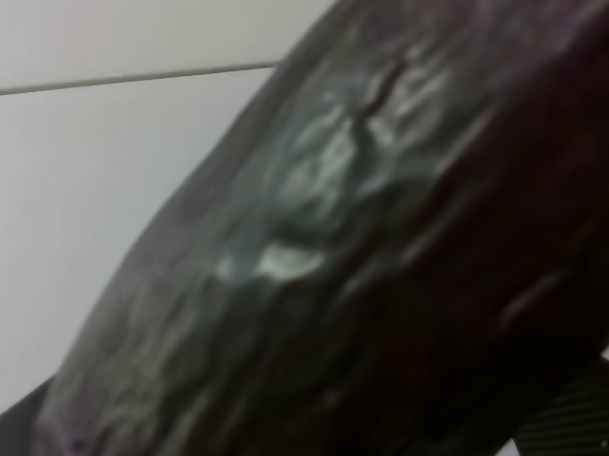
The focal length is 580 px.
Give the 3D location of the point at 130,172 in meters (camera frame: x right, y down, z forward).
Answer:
(-0.096, -0.031, 0.316)

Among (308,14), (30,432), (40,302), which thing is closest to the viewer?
(30,432)

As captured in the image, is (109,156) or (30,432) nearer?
(30,432)

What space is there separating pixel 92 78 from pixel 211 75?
0.213ft

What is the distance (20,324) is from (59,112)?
4.49 inches

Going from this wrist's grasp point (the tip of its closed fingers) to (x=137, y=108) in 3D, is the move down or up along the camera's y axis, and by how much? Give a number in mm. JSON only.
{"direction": "up", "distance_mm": 95}

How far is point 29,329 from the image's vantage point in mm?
299

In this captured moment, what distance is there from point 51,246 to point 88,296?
1.28 inches

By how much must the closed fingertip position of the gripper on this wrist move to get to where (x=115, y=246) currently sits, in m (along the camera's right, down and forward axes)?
(-0.105, -0.019, 0.188)

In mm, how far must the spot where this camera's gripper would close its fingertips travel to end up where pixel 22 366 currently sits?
233

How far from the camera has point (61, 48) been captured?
324 mm

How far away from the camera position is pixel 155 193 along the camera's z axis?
0.32 meters

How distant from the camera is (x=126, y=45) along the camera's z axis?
0.33 metres

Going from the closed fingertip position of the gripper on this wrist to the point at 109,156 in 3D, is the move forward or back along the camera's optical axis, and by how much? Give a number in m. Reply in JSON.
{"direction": "forward", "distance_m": 0.197}

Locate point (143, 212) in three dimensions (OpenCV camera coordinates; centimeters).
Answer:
(-8.8, -0.9, 31.3)

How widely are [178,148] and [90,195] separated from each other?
52 mm

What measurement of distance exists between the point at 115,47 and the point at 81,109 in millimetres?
42

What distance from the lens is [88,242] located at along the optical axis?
1.005ft

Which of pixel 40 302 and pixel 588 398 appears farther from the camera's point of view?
pixel 40 302

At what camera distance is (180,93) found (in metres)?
0.33

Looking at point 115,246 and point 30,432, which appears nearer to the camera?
point 30,432

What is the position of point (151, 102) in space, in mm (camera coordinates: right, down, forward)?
(-87, -71, 325)

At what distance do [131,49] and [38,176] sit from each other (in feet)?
0.29

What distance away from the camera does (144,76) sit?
33.0 cm

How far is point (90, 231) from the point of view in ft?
1.01

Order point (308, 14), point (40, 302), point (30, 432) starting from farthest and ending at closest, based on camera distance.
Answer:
point (308, 14) → point (40, 302) → point (30, 432)

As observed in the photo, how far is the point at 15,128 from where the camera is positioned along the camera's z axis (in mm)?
314
